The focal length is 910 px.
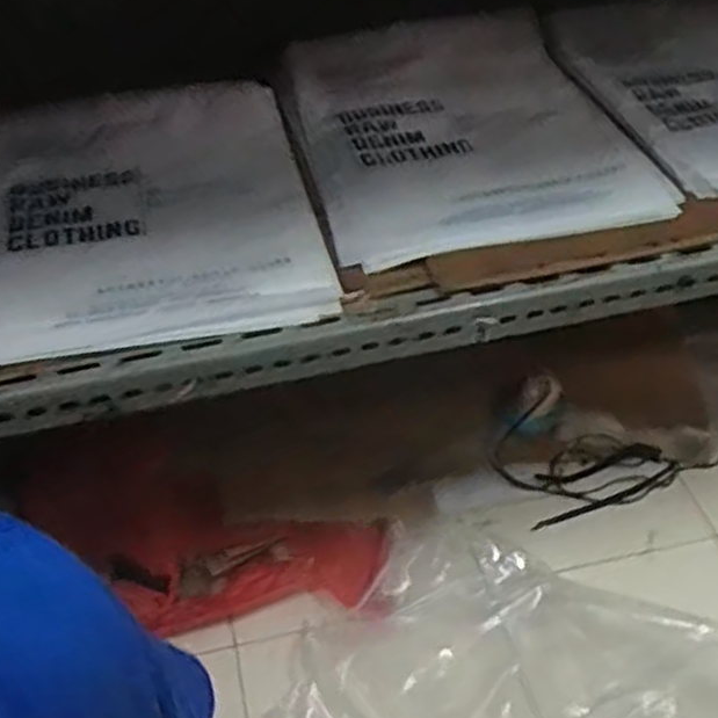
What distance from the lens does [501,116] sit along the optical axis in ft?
3.24

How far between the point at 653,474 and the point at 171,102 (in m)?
0.74

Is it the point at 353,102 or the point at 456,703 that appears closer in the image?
the point at 456,703

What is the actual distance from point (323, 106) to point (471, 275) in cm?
34.1

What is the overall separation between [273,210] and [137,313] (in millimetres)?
186

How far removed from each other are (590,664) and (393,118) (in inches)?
23.70

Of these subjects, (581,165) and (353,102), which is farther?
(353,102)

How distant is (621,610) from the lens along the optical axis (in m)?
0.92

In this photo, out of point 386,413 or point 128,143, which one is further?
point 386,413

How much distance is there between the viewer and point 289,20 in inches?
38.08

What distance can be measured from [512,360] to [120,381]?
597 mm

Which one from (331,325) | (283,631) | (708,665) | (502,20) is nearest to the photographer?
(331,325)

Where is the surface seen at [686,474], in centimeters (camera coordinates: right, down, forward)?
(42.0, 14.9, 115.9)

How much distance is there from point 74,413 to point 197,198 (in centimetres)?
27.2

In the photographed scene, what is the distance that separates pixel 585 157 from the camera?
0.92 metres

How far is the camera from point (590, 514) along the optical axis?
1129mm

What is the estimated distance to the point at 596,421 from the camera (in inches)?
46.98

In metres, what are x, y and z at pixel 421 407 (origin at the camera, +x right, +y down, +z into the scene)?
(0.081, 0.063, 1.168)

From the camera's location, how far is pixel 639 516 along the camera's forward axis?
1120 mm

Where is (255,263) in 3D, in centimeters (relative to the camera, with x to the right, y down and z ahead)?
(-8.9, -8.2, 78.9)

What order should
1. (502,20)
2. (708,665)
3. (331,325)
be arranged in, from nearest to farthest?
(331,325)
(708,665)
(502,20)

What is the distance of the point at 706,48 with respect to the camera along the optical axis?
1.08 meters

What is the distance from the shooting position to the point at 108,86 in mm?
1000
